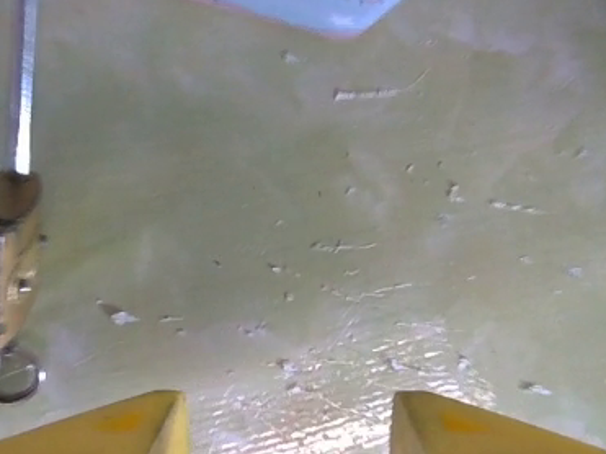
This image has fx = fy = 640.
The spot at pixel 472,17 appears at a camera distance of 164 mm.
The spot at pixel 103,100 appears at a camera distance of 147 mm.
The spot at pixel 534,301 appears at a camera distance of 172 mm.
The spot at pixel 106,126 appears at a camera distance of 148 mm.
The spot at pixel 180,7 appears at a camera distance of 149 mm.
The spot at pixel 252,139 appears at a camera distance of 155 mm.
